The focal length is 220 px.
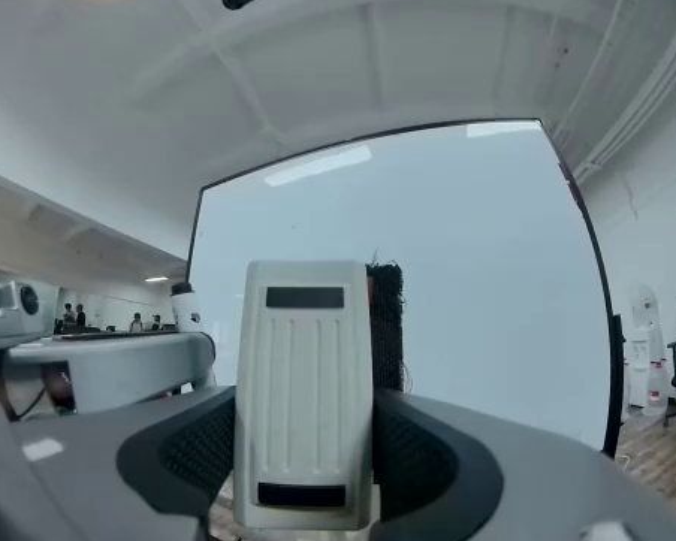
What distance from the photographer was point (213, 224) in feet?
2.485

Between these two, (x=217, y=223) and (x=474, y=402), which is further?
(x=217, y=223)

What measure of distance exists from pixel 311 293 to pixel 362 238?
1.664ft

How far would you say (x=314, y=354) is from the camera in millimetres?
79

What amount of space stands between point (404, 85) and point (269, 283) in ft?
7.665

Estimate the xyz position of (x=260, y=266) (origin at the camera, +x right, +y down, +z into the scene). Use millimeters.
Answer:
(-32, -2, 90)

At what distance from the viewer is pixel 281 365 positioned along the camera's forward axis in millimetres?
77

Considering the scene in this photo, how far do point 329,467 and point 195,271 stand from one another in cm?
83.8

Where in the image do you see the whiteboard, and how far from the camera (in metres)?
[467,290], 0.480 metres

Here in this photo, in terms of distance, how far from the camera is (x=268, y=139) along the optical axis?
1923 millimetres

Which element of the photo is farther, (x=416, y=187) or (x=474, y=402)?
(x=416, y=187)

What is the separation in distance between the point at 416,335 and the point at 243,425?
0.478 m

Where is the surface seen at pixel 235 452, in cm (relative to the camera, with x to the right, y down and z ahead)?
(-3.6, 6.8, 6.4)

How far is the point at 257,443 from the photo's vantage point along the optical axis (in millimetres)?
65

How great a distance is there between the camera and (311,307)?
0.087 m

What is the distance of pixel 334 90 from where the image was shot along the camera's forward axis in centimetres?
164.7

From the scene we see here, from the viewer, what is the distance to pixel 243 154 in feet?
6.568

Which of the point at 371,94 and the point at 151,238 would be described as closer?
the point at 371,94

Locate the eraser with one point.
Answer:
[304, 395]
